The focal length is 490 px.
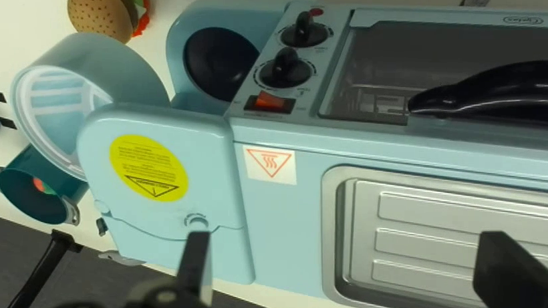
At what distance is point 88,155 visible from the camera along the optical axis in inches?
13.75

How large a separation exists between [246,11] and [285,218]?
19.2 cm

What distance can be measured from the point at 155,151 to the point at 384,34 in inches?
7.34

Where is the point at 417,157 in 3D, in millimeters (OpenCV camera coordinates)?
(79, 2, 277)

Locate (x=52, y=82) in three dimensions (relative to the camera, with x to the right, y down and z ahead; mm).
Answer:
(-162, -52, 352)

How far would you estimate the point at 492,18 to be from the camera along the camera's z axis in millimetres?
372

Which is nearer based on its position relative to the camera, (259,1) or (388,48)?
(388,48)

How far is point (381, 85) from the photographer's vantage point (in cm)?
32.0

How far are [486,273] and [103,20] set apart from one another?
0.40 m

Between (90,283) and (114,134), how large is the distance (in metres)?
1.06

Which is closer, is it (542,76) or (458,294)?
(542,76)

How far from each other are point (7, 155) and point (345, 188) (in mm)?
637

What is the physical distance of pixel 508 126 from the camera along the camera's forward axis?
0.28m

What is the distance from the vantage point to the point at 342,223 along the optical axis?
323 mm

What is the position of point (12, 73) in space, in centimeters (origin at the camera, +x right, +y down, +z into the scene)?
(-34.8, -10.8, 64.0)

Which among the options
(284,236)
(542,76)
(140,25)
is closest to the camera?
(542,76)

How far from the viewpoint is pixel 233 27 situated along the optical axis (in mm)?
435

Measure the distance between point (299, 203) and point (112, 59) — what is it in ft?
0.55

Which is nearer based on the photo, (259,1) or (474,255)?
(474,255)

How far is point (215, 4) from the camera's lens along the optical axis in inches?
17.06

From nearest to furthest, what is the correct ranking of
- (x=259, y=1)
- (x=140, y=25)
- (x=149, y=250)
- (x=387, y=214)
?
(x=387, y=214) → (x=149, y=250) → (x=259, y=1) → (x=140, y=25)

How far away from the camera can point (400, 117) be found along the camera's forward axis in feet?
0.95

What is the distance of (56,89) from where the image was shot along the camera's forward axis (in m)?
0.36
